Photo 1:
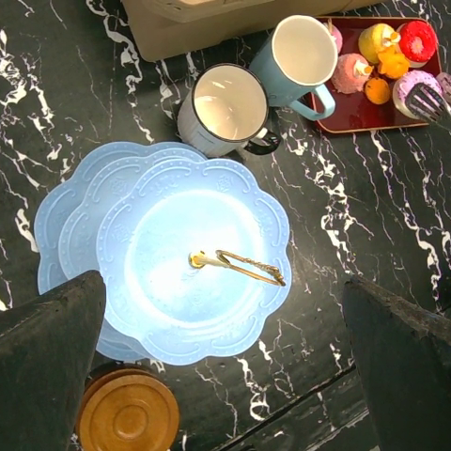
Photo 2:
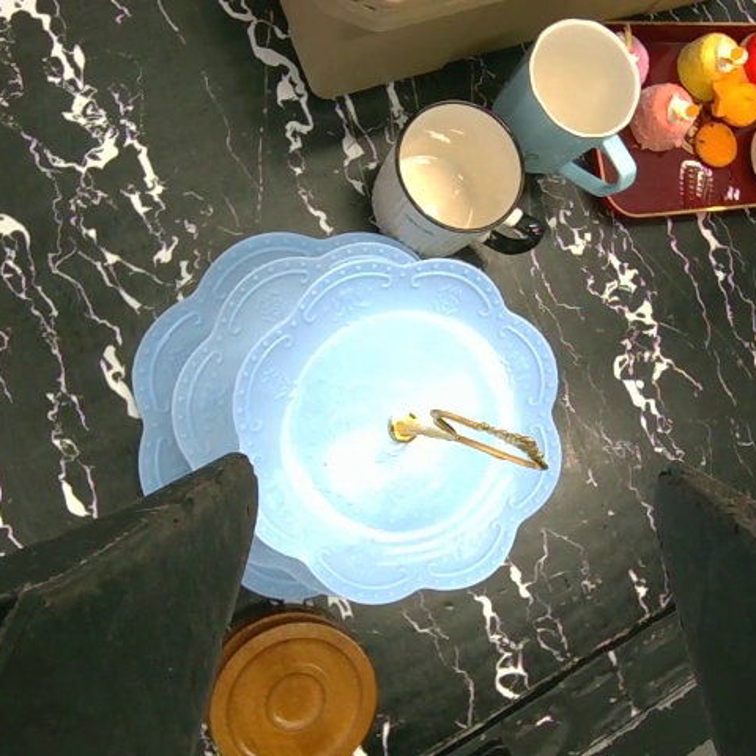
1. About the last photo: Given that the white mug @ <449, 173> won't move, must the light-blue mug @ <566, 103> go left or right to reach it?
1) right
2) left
2)
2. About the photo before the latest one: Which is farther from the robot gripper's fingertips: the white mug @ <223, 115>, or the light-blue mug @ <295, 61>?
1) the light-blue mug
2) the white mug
1)
